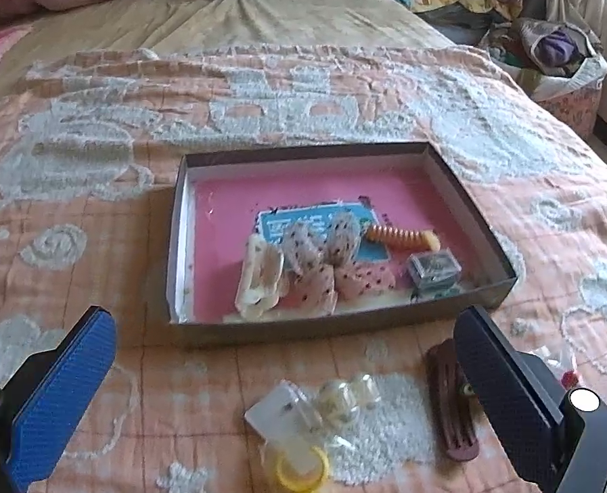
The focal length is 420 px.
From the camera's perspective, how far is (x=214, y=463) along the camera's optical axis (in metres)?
0.267

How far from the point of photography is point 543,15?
4.835ft

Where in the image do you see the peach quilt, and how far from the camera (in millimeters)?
[26, 214], 408 millimeters

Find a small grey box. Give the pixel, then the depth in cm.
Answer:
(434,271), 36.8 cm

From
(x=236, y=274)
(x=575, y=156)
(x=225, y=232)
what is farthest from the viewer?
(x=575, y=156)

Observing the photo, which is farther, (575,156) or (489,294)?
(575,156)

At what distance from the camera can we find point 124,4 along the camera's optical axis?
1017mm

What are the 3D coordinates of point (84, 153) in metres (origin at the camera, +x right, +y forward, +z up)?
(-0.289, 0.488, 0.118)

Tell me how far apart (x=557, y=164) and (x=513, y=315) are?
0.317 meters

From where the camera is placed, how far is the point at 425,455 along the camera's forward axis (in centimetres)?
28.3

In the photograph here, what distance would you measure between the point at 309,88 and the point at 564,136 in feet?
1.501

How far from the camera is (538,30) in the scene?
4.422ft

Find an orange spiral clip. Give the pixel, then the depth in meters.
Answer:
[402,235], 0.407 meters

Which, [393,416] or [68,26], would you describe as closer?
[393,416]

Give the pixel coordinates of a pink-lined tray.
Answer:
(209,200)

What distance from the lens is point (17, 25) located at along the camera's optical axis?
0.922 metres

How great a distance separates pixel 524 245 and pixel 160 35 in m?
0.833

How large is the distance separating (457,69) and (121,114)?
0.644 meters

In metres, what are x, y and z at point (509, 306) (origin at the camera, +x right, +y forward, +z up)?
(0.201, 0.372, -0.063)

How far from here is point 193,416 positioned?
288mm

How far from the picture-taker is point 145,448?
0.266 meters

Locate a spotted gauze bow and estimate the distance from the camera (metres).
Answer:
(324, 268), 0.355 metres
